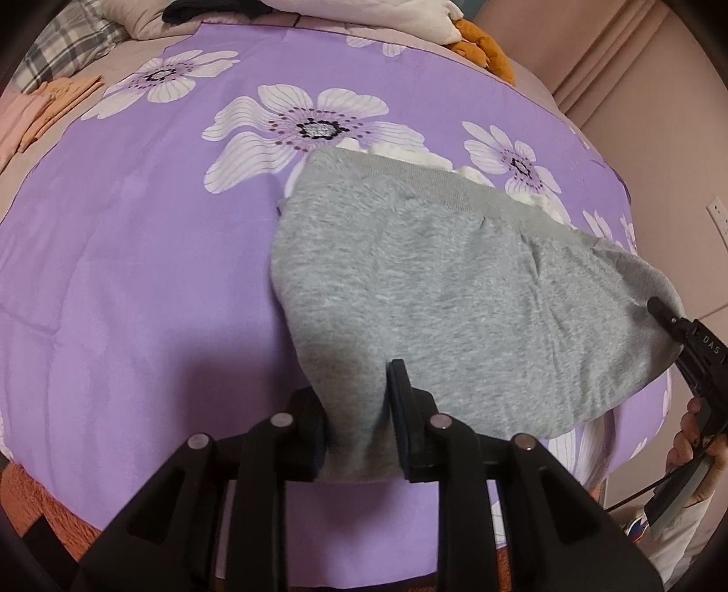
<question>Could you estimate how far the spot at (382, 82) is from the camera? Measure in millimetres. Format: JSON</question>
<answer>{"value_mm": 352}</answer>
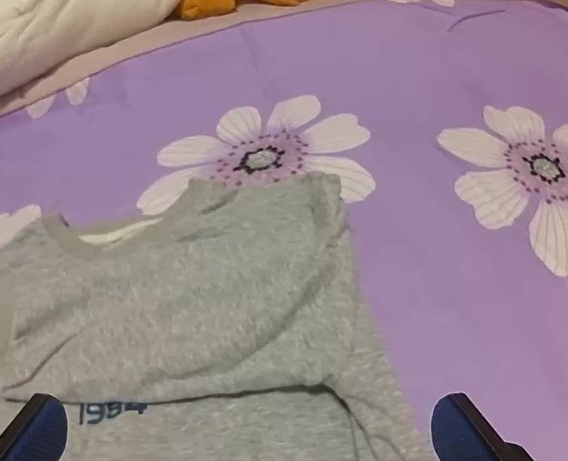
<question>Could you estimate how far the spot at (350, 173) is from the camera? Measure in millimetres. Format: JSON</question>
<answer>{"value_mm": 407}</answer>
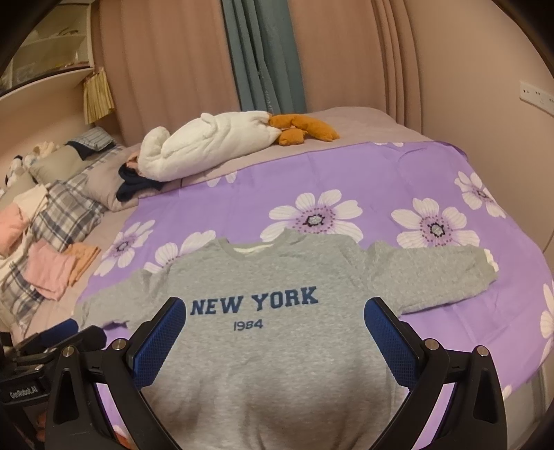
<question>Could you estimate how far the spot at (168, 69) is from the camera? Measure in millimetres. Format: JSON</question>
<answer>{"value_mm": 991}</answer>
